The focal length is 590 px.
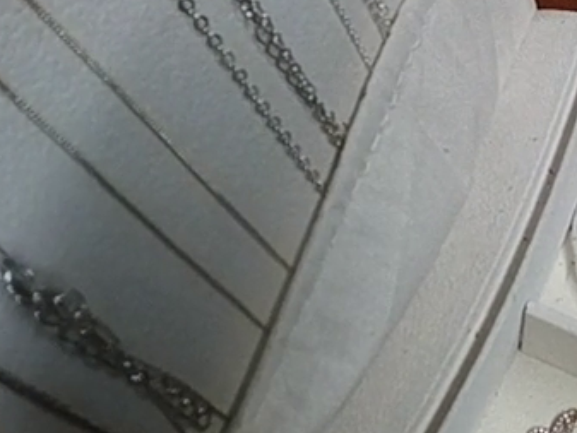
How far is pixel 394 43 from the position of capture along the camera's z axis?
0.12 meters

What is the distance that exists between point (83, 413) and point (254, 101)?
5.9 cm

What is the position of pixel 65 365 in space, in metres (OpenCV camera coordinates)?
(-0.033, 0.022, 0.080)

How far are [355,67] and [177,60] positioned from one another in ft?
0.14

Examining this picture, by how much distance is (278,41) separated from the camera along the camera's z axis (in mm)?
101

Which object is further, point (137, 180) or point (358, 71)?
point (358, 71)

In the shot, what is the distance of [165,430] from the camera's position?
0.10 m

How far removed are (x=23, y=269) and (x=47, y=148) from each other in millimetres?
17

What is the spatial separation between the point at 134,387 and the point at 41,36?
0.185 ft

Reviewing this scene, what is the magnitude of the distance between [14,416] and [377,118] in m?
0.09

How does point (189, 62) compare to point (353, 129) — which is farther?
point (353, 129)

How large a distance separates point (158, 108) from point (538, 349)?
0.13 meters

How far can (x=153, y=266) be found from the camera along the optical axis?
0.293 feet

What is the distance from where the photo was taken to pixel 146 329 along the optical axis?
0.296ft

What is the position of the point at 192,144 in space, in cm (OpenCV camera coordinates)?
(-1.5, -1.1, 9.2)

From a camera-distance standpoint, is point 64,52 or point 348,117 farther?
point 348,117

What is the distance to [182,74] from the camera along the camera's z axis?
0.288 ft

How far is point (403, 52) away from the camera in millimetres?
124

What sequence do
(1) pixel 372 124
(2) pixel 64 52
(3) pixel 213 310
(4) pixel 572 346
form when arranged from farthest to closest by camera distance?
(4) pixel 572 346
(1) pixel 372 124
(3) pixel 213 310
(2) pixel 64 52

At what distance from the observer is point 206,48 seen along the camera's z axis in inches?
3.54

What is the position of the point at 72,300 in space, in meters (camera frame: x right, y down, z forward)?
(-0.031, 0.012, 0.080)

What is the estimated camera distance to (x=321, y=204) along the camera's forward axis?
4.56 inches

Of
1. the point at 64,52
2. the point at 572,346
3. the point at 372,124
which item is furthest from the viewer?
the point at 572,346
